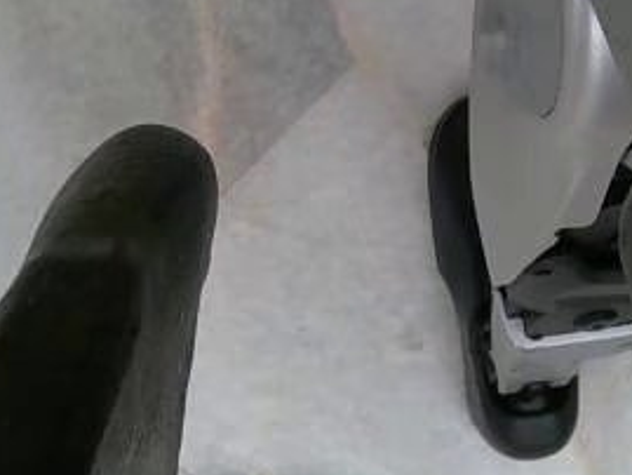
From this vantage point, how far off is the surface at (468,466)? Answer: 57.2 cm
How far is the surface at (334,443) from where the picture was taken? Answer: 57.4 cm
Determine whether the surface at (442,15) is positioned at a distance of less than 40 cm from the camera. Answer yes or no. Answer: No
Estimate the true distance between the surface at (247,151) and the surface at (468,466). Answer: 22.6 cm
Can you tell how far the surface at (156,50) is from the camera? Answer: 54.3 cm
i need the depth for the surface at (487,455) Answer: 57.1 cm
